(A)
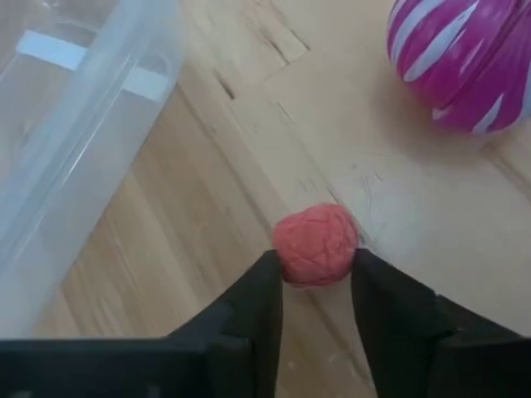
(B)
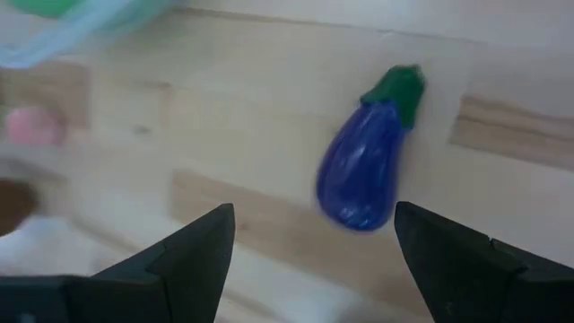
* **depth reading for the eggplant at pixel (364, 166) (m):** 0.12
